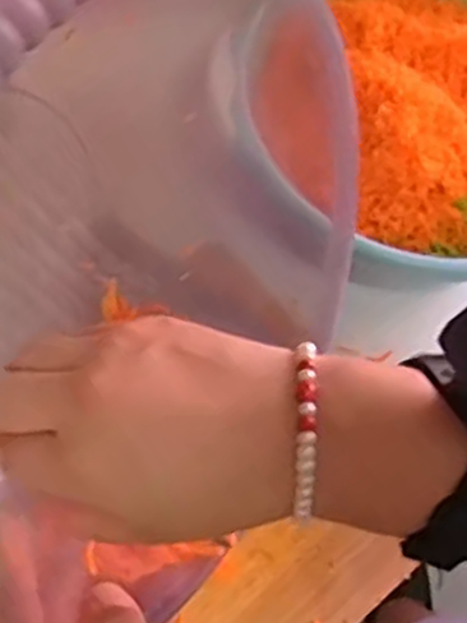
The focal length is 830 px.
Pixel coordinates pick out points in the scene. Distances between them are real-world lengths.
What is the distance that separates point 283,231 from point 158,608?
0.293 metres

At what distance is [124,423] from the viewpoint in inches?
11.42

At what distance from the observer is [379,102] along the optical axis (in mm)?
556

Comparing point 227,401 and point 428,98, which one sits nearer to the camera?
point 227,401

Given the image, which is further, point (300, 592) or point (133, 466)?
point (300, 592)

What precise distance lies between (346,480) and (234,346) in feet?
0.208

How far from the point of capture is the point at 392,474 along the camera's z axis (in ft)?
0.982

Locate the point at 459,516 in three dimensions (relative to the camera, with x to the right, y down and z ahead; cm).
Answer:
(7.9, 7.2, 30.2)

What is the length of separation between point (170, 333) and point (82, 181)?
0.352 ft

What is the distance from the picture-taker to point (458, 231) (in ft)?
1.917

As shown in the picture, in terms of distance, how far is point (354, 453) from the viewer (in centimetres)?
30.1

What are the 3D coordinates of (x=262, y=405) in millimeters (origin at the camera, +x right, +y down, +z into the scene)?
(10, 33, 295)

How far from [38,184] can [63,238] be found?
0.108ft

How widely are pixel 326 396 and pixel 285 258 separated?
298 mm

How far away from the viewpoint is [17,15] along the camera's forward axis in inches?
7.74

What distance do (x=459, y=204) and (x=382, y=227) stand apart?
5.4 cm

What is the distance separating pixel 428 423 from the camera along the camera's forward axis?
30.3 centimetres

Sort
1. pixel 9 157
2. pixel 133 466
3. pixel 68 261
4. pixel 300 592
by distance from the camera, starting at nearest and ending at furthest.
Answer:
pixel 133 466, pixel 9 157, pixel 68 261, pixel 300 592

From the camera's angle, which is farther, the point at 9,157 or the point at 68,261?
the point at 68,261

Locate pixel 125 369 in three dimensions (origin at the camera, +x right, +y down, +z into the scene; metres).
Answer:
(-0.039, 0.021, 0.301)

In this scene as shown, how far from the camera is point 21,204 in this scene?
0.364m

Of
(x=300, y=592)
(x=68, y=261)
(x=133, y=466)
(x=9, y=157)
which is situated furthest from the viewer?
(x=300, y=592)

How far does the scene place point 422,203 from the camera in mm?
579
